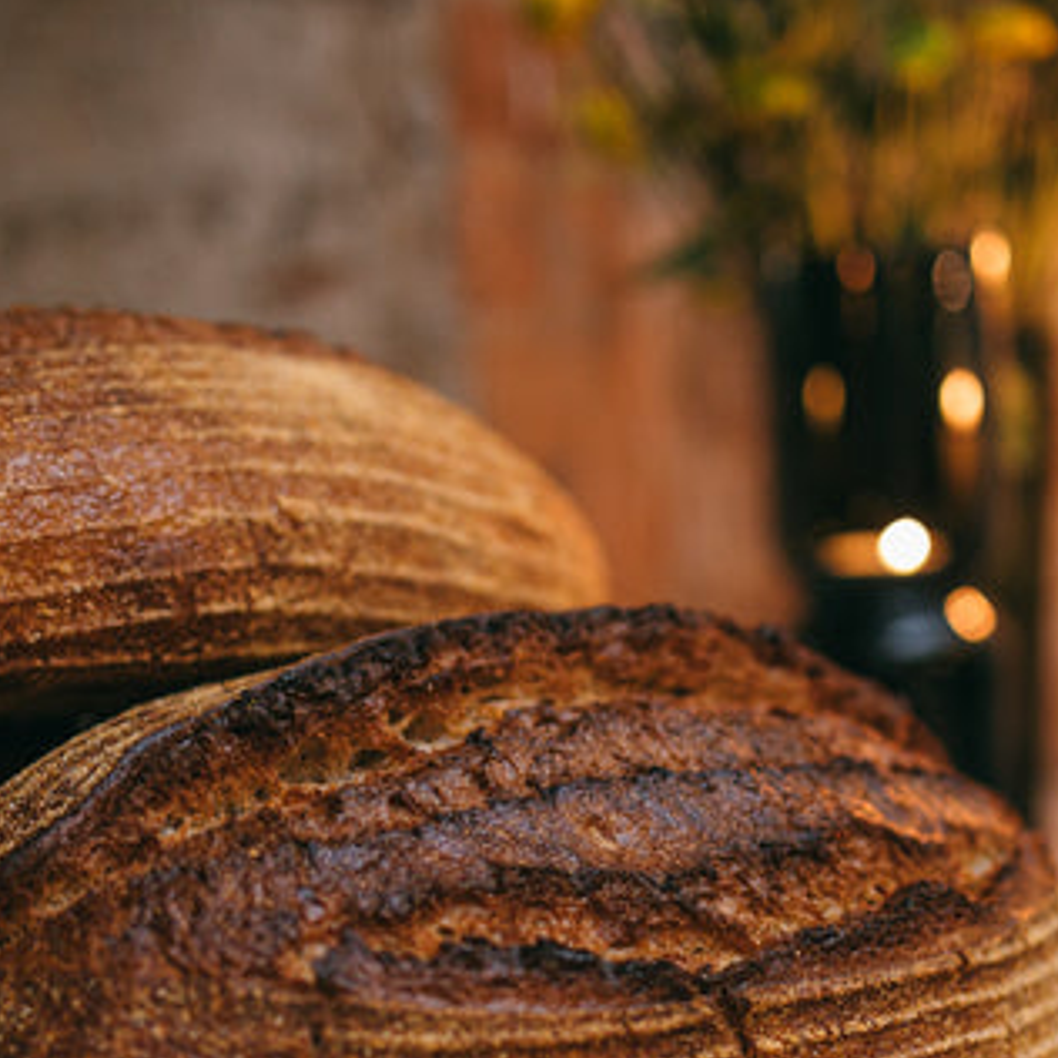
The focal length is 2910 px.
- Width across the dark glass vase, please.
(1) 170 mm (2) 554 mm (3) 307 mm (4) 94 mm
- 4
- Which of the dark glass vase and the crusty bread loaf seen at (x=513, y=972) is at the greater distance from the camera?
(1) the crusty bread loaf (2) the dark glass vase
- 2
